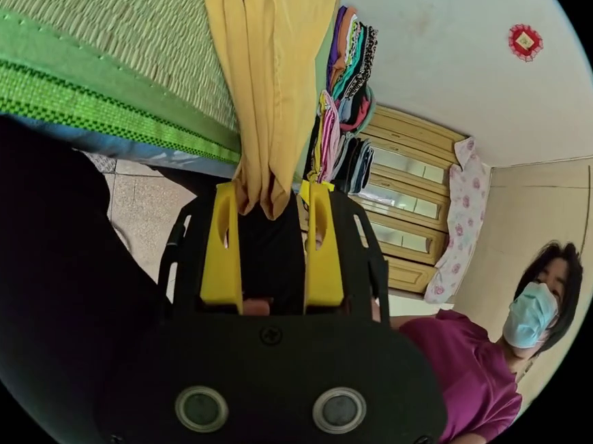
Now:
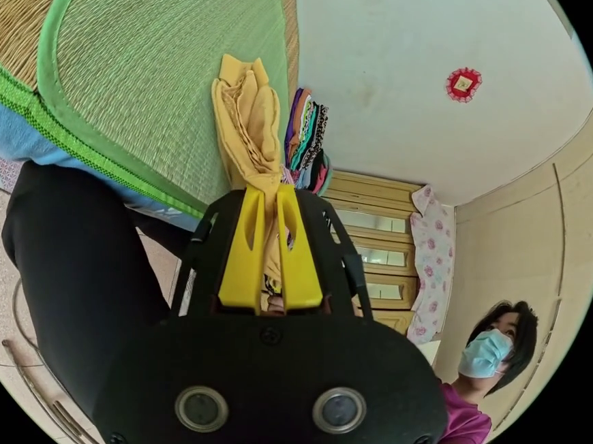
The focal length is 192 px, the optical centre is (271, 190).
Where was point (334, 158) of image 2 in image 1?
[378, 91]
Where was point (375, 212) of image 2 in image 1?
[414, 156]
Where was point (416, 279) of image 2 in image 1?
[445, 235]
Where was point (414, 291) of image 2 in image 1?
[442, 247]
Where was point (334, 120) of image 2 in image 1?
[383, 46]
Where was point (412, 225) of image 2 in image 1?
[450, 177]
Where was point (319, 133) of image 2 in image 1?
[368, 58]
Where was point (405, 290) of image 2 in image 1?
[433, 244]
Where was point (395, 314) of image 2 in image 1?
[418, 267]
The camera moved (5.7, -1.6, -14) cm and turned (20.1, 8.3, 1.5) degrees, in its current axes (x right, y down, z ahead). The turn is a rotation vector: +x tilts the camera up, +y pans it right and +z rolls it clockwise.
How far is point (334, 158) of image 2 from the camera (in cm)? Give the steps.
In image 1: (378, 91)
Lens distortion: too large to triangulate
Estimated depth: about 230.7 cm
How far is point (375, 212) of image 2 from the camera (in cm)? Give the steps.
In image 1: (414, 156)
Lens distortion: too large to triangulate
Estimated depth: about 224.9 cm
